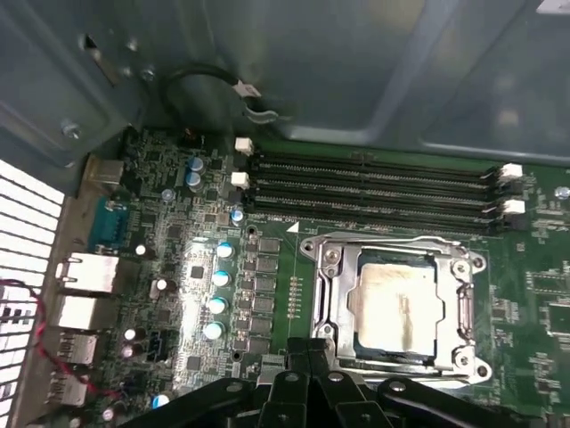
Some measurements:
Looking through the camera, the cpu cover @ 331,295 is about 18.4 cm away.
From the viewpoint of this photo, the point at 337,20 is 12.8 cm away.
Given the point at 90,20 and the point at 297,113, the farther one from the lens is the point at 297,113.
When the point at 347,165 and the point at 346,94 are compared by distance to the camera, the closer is the point at 346,94.
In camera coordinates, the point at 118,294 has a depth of 18.1 cm.
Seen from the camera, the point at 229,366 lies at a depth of 17.9 cm.
